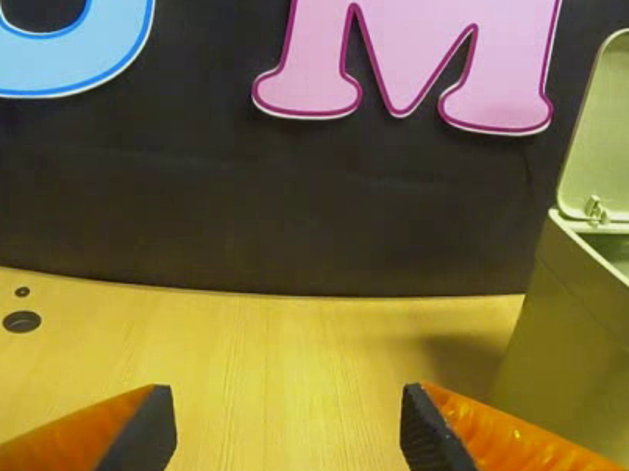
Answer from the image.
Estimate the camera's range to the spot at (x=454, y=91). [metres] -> 0.519
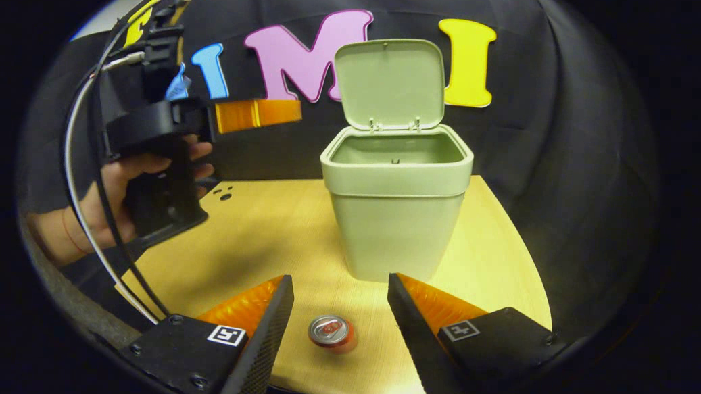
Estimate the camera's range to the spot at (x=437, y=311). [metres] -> 0.093
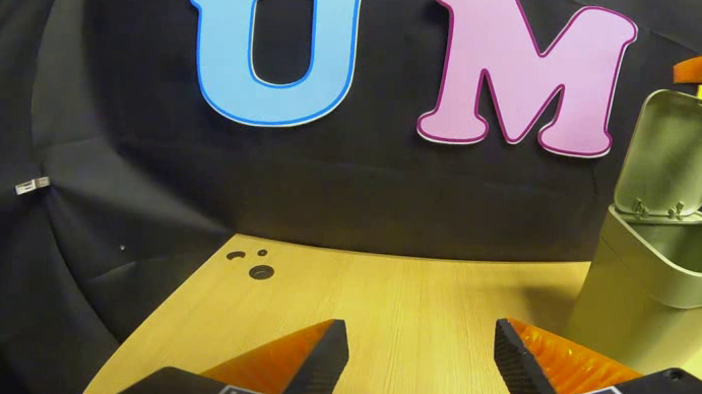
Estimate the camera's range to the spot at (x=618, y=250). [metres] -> 0.274
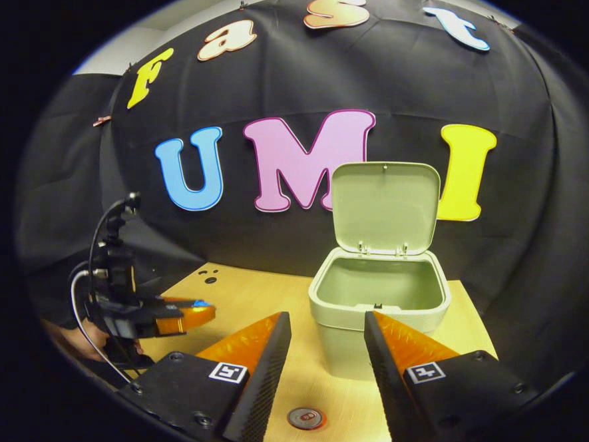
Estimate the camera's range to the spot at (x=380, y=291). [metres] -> 0.436
